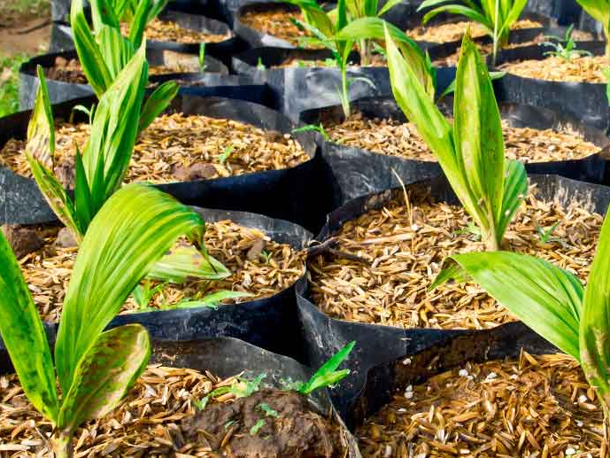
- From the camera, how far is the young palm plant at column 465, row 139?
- Maybe 92.0 centimeters.
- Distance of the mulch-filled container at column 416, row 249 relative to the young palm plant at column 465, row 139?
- Looks like 16.0 centimeters.
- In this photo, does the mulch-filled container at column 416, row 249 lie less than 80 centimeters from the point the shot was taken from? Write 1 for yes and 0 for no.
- 0
